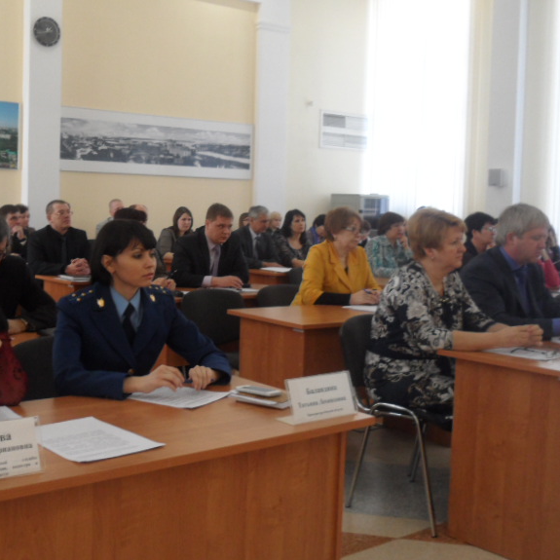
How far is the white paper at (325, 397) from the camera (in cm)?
203.9
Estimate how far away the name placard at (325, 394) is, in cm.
203.9
